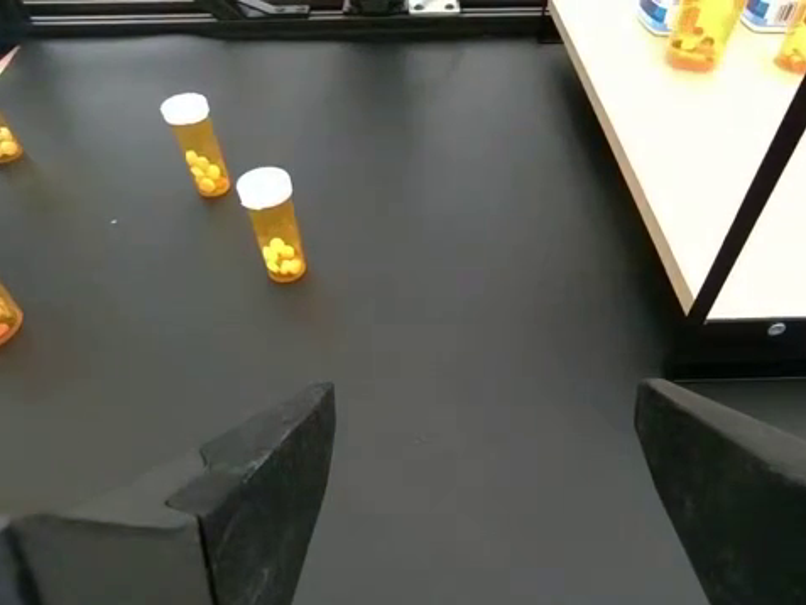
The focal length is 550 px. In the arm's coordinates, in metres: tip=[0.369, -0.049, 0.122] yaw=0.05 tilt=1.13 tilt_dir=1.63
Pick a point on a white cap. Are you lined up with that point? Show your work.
White cap: pixel (266, 188)
Where the gripper would land, going straight down: (465, 601)
Error right in the image: about -0.096 m
Error up in the image: about 0.171 m
Image right, in the arm's axes = (cos(yaw), sin(yaw)) = (cos(0.05), sin(0.05)) = (0.999, 0.050)
Image up, in the arm's axes = (-sin(yaw), cos(yaw)) = (-0.050, 0.999)
Move = error right * image right + error up * image up = -0.096 * (0.999, 0.050) + 0.171 * (-0.050, 0.999) = (-0.104, 0.166) m
Target = tip + move = (0.369, -0.049) + (-0.104, 0.166) = (0.265, 0.117) m
Length of the move = sqrt((-0.104)^2 + 0.166^2) = 0.196 m
Lined up (within 0.02 m)? 0.196 >= 0.02, so no
